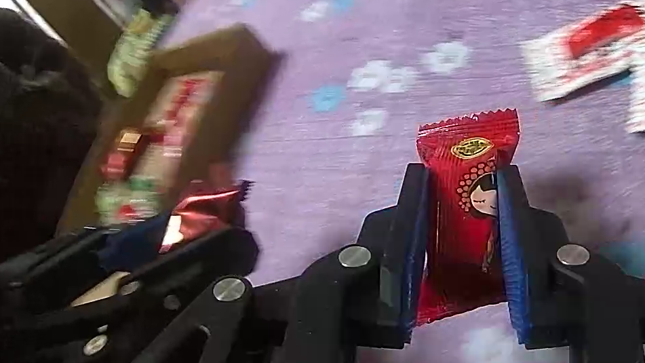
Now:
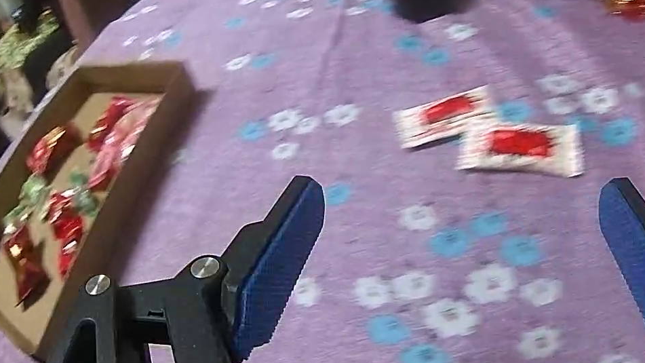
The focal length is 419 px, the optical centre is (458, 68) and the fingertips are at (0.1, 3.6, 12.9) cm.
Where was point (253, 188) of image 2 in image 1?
[326, 183]
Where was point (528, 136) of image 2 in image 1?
out of view
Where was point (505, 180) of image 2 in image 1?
out of view
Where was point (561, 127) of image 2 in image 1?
out of view
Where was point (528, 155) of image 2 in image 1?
out of view
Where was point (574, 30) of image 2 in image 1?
out of view
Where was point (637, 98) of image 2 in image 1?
out of view
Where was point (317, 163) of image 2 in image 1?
[413, 137]
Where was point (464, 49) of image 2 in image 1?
out of view
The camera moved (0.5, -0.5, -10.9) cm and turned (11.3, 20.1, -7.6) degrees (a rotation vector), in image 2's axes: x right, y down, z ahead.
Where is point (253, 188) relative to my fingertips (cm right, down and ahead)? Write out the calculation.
Same point in image 1: (326, 183)
Lens distortion: too large to triangulate
Estimated depth ≈ 25.8 cm
Right of the camera ≈ -14.2 cm
Down from the camera ≈ 8.4 cm
Offset = (right, down, depth) - fingertips = (-14.2, 8.4, 25.8) - (0.1, 3.6, 12.9) = (-14.3, 4.8, 12.9) cm
Between the fingers? no
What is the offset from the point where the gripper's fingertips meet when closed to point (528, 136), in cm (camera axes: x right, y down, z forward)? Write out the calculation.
Same point in image 1: out of view, so can't triangulate
Estimated depth ≈ 26.4 cm
Right of the camera = (x - centre x) × depth / focal length = (528 - 458) × 26.4 / 419 = 4.4 cm
Down from the camera = (y - centre y) × depth / focal length = (136 - 68) × 26.4 / 419 = 4.3 cm
Offset = (right, down, depth) - fingertips = (4.4, 4.3, 26.4) - (0.1, 3.6, 12.9) = (4.3, 0.7, 13.5) cm
Between the fingers? no
